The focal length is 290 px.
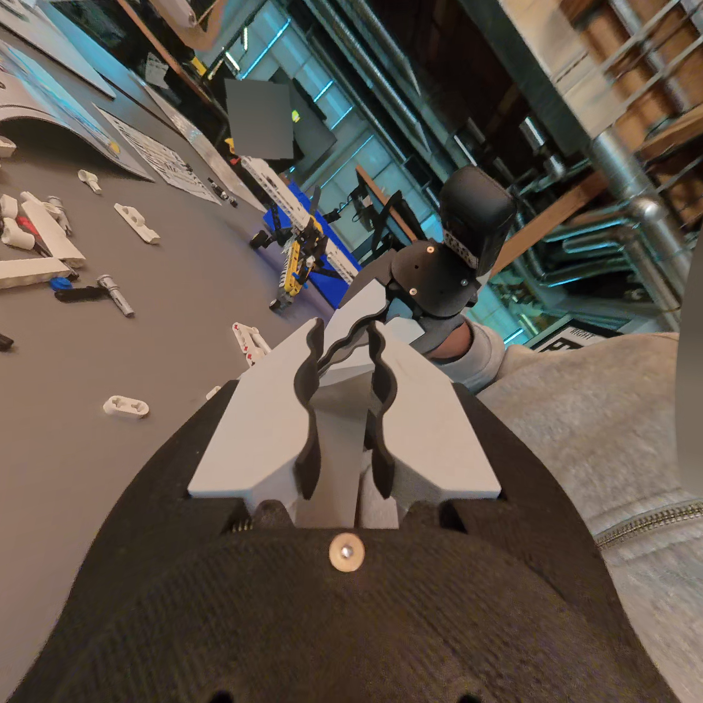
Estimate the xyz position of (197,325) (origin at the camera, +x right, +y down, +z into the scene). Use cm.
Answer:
(-10.9, -1.9, 21.0)

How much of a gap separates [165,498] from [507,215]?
0.193 meters

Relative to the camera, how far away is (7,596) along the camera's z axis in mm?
73

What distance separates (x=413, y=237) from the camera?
5.890 feet

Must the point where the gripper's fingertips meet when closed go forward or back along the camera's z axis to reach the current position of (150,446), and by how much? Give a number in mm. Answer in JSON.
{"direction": "back", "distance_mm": 27}

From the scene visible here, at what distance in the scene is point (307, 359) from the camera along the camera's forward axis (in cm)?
10.4

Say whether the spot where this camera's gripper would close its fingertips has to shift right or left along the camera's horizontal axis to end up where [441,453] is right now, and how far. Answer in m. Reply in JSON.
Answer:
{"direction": "right", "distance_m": 0.022}

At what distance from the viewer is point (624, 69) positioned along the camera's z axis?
2322mm

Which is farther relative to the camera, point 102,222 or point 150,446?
point 102,222

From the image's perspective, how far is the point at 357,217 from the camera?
2.221 m

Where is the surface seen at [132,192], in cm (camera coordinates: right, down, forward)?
(-19.4, -14.1, 26.1)

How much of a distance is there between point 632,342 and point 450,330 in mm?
192

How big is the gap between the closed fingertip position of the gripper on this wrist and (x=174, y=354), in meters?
0.107

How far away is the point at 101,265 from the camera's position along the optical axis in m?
0.172

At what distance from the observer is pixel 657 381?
0.228 metres

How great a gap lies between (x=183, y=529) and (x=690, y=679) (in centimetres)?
21.0

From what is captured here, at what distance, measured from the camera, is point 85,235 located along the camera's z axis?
0.583 ft

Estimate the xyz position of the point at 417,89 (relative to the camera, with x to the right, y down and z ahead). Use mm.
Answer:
(889, -3547, 3987)

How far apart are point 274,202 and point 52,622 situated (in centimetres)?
42.2

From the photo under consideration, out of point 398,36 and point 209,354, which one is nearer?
point 209,354

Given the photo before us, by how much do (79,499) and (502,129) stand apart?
4743 mm

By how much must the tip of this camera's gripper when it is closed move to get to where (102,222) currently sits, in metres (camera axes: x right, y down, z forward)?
(-0.169, -0.073, 0.047)

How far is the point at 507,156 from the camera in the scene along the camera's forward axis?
12.280 feet

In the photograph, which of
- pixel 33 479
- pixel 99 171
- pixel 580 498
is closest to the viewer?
pixel 33 479

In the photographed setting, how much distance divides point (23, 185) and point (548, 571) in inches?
10.92

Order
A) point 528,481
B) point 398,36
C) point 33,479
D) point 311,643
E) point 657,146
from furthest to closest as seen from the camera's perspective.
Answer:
point 398,36 → point 657,146 → point 33,479 → point 528,481 → point 311,643
